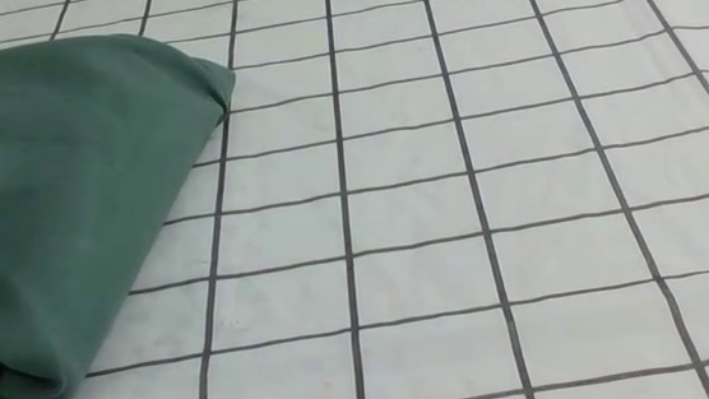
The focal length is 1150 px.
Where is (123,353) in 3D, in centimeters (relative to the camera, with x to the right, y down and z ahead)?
(-7.5, 5.0, 37.4)

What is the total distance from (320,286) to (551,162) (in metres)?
0.100

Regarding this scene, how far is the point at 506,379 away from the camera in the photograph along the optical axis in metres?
0.332

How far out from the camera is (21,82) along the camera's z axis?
0.442 m

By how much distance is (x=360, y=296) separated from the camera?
1.234 ft

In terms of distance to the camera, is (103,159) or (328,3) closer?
(103,159)

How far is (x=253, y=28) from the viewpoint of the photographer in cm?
56.0

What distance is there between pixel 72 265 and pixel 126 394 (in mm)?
45

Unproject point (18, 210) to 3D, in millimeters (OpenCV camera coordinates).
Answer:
(-109, 4, 376)

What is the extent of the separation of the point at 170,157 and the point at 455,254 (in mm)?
128

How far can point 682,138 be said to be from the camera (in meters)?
0.419

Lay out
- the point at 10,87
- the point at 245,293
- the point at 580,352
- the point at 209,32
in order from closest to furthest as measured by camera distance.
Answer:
the point at 580,352
the point at 245,293
the point at 10,87
the point at 209,32

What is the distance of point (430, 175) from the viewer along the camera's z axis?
427mm

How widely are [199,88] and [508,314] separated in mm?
193

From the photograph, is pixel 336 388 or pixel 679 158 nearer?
pixel 336 388

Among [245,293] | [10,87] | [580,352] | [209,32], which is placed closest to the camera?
[580,352]

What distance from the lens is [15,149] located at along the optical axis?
15.85 inches

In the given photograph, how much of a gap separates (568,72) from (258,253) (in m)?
0.155

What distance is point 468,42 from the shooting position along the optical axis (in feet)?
1.670

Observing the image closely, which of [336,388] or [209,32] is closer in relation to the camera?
[336,388]

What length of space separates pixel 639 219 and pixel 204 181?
0.554ft

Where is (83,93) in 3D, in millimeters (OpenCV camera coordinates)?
(-101, -40, 433)

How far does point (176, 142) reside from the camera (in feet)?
1.494
